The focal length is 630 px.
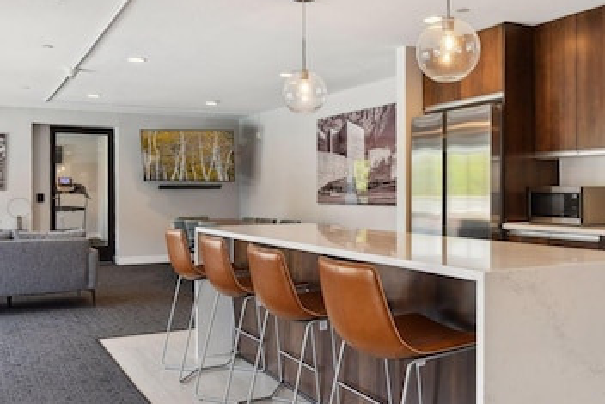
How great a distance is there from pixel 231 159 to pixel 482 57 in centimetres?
643

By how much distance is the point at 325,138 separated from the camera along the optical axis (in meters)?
8.91

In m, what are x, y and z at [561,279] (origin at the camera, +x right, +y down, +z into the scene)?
(0.91, 0.27, 2.20)

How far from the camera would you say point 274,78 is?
7.47m

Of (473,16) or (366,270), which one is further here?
(473,16)

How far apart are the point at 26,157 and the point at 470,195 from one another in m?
7.65

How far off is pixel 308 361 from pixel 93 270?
3.92m

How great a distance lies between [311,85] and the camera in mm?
4352

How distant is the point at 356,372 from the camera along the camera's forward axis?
3303 millimetres

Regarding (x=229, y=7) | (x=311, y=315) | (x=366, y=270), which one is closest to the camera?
(x=366, y=270)

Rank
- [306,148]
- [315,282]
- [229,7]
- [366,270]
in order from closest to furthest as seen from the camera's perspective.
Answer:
[366,270] < [315,282] < [229,7] < [306,148]

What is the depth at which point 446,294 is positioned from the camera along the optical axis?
9.02ft

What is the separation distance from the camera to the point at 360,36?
5463 millimetres

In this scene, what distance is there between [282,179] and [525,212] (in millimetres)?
5590

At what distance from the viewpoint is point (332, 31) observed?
5.28 metres

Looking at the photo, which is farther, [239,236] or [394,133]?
[394,133]

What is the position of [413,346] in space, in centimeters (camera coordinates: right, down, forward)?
(40, 51, 225)

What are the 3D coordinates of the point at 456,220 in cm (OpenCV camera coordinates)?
(127, 16, 520)

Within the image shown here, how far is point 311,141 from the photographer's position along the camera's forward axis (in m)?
9.33

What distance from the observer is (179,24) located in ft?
16.8

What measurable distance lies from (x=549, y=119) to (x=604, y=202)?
2.67 feet

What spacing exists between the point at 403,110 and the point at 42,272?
4.06m

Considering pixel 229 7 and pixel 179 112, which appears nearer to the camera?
pixel 229 7
